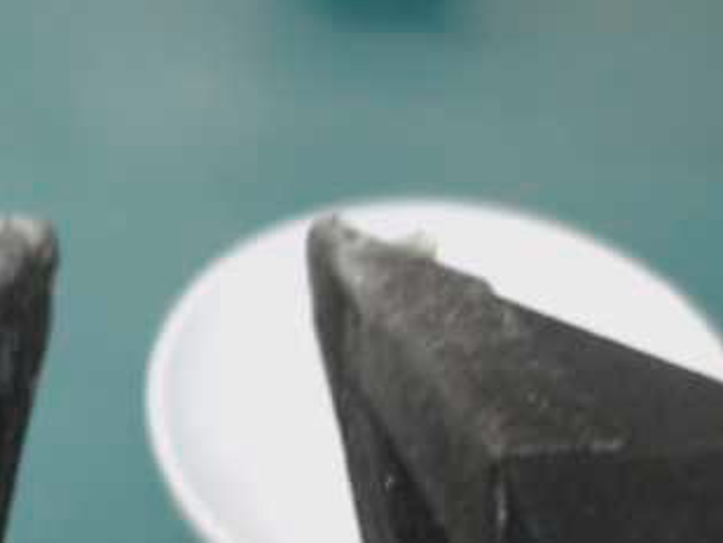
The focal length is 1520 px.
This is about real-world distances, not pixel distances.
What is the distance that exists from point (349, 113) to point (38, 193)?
13.3 cm

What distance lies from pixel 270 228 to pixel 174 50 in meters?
0.13

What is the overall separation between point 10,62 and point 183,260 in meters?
0.15

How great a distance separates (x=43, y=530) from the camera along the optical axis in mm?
439

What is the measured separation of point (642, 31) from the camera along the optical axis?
68.3cm

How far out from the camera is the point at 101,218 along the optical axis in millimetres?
554

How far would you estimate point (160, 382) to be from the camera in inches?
15.42

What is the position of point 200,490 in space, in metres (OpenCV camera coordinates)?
(-0.041, 0.056, 0.390)

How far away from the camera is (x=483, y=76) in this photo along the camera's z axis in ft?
2.12

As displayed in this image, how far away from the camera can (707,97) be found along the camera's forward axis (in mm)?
646

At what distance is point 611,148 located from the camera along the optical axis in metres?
0.61

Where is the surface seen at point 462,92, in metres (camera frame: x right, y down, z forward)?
(0.042, -0.074, 0.636)

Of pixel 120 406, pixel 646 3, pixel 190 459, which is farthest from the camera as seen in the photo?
pixel 646 3

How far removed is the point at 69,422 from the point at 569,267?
0.16m

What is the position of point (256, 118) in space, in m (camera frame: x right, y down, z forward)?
(-0.042, -0.062, 0.611)

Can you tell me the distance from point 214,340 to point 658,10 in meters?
0.35

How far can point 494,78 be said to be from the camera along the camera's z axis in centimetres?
64.6

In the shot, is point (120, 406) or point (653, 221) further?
point (653, 221)

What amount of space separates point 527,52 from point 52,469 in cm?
30.6

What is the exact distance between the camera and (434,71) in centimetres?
64.8

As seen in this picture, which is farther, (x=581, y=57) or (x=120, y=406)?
(x=581, y=57)

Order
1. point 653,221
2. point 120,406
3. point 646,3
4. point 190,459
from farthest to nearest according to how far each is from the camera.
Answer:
point 646,3 → point 653,221 → point 120,406 → point 190,459

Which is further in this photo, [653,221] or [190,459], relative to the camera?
[653,221]
